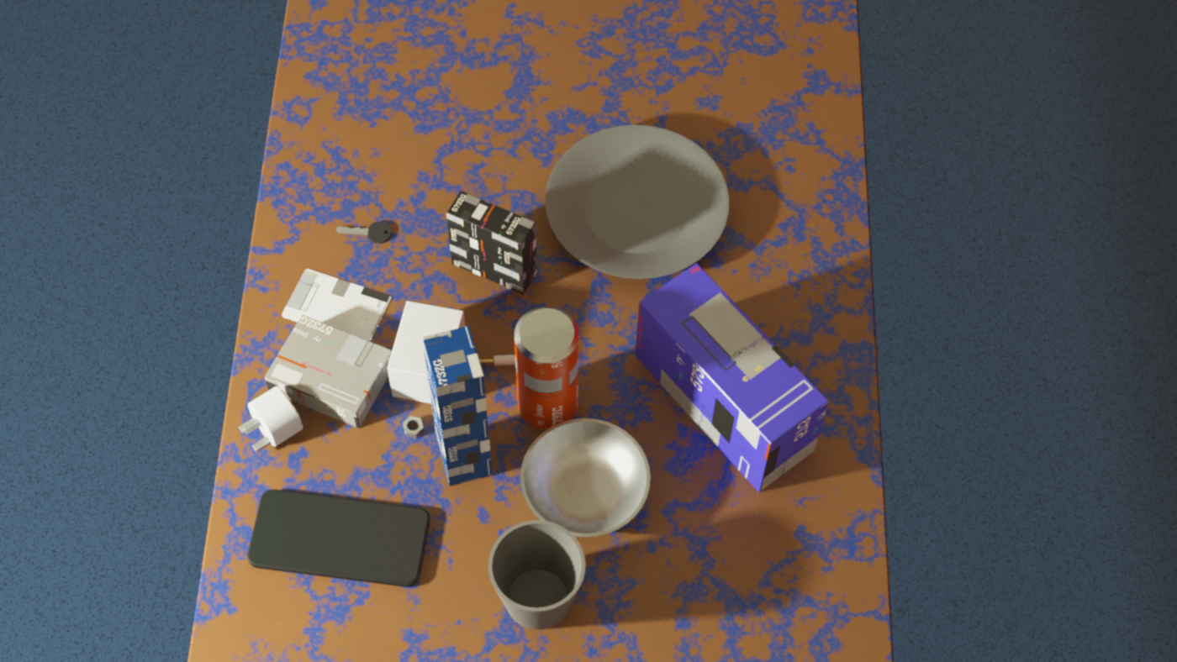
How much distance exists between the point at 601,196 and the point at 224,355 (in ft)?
3.353

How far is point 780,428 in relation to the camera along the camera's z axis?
1.419 meters

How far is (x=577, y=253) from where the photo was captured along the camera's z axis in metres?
1.590

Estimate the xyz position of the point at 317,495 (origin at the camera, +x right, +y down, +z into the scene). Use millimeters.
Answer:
(-231, 140, 1483)

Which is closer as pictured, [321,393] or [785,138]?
[321,393]

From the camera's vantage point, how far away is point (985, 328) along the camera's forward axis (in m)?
2.532

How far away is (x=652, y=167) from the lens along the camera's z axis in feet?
5.430

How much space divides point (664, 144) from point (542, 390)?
325 mm

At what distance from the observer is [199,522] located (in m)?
2.370

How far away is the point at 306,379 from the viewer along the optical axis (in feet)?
4.966

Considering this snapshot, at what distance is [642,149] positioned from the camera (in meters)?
1.657

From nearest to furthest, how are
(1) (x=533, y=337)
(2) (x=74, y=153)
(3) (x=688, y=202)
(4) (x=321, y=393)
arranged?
1. (1) (x=533, y=337)
2. (4) (x=321, y=393)
3. (3) (x=688, y=202)
4. (2) (x=74, y=153)

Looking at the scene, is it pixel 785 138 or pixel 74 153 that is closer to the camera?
pixel 785 138

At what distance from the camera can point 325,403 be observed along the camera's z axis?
150.6 centimetres

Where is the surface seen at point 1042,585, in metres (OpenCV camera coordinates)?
(0.612, 0.343, 2.340)

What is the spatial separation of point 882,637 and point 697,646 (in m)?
0.153

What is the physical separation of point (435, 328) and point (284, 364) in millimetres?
136

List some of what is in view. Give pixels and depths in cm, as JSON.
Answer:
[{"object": "plate", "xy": [636, 202], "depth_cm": 163.7}, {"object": "card", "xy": [337, 304], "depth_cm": 158.2}]
